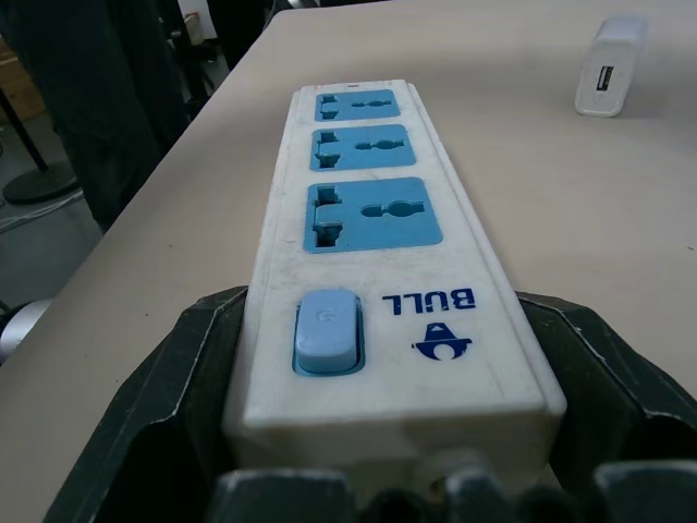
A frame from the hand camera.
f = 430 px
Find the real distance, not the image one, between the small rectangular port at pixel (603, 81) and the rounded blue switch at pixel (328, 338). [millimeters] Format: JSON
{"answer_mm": 205}
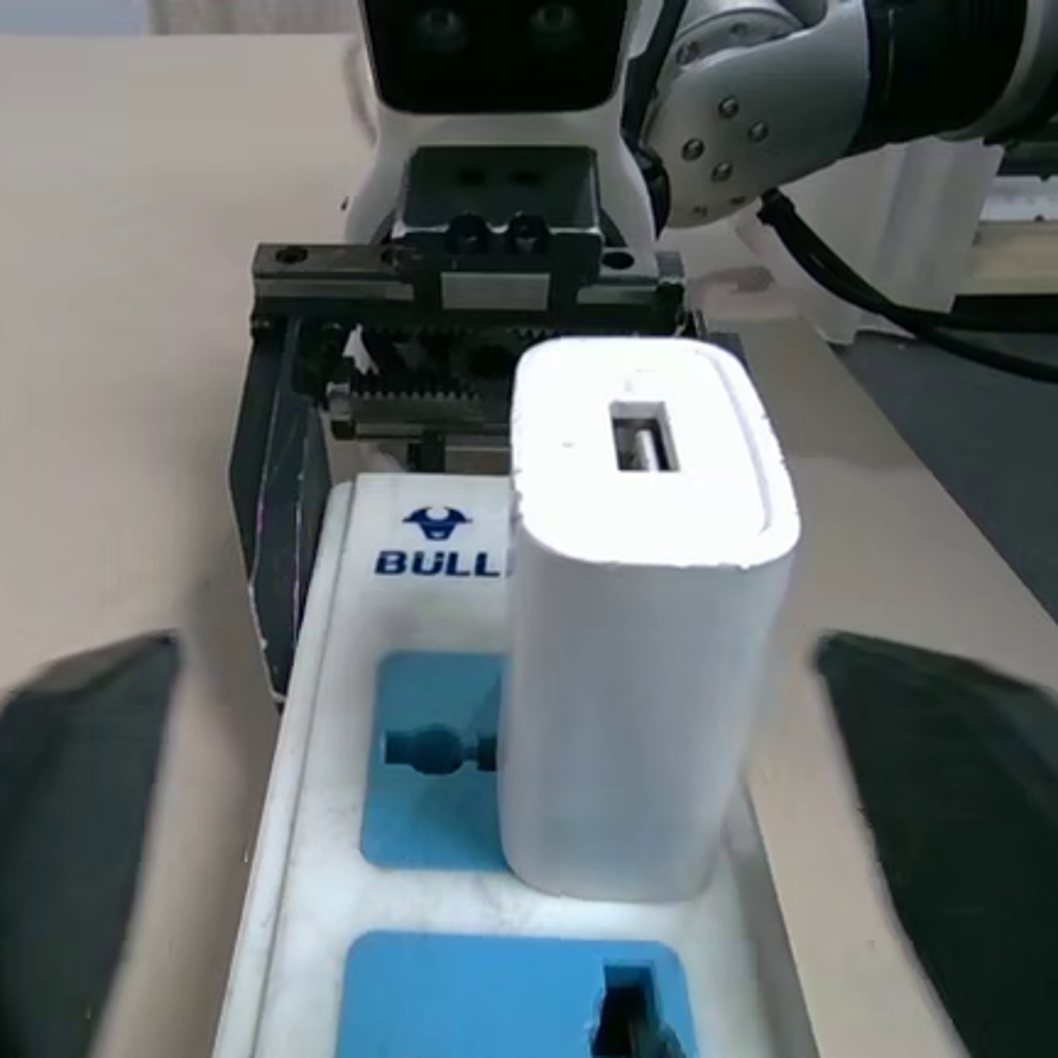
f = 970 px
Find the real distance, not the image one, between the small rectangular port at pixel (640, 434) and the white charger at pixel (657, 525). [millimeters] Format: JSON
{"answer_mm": 20}
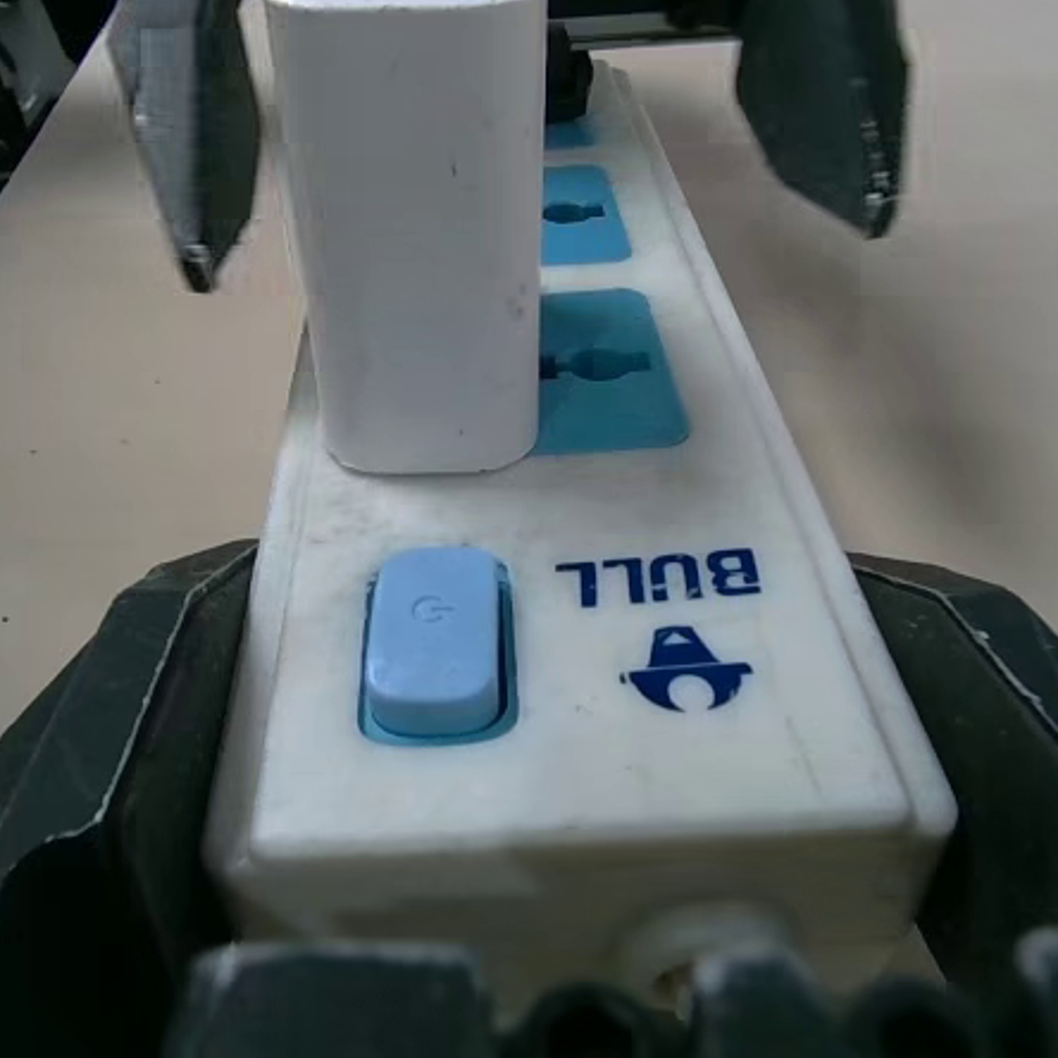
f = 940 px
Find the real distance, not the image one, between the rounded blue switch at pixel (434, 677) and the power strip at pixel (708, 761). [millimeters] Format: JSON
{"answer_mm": 21}
